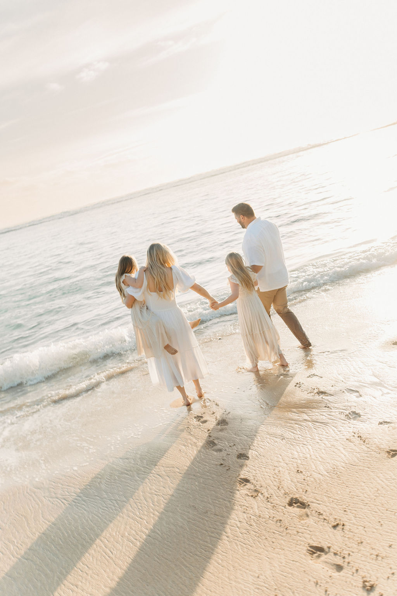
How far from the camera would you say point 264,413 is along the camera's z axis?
4090 mm

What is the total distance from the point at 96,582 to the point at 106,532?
0.43m

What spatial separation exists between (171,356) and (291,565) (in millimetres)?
2454

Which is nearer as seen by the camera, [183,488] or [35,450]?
[183,488]

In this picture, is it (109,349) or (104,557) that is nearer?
(104,557)

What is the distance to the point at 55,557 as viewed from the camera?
310 cm

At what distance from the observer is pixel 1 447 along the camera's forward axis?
5105mm

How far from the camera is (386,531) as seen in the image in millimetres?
2398

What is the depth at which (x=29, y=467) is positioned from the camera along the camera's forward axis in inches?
176

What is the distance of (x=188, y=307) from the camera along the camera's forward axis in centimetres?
909

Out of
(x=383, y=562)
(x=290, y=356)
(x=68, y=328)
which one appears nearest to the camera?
(x=383, y=562)

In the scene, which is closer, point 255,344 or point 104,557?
point 104,557

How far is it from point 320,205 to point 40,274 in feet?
40.5

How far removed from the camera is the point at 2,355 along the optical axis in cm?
944

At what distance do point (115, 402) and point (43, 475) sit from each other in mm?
1448

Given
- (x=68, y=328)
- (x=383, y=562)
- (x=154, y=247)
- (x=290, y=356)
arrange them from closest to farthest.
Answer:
1. (x=383, y=562)
2. (x=154, y=247)
3. (x=290, y=356)
4. (x=68, y=328)

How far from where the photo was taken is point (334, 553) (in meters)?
2.38

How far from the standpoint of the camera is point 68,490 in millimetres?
3869

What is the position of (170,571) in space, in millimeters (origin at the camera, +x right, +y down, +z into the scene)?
(-179, 1747, 2654)

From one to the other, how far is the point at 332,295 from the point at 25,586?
5953mm

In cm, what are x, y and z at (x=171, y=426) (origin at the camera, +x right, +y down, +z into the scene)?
(-29, 137, 442)

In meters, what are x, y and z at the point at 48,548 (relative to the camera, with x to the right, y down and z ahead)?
(-1.16, 1.94, 3.22)

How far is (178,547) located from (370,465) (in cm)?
144
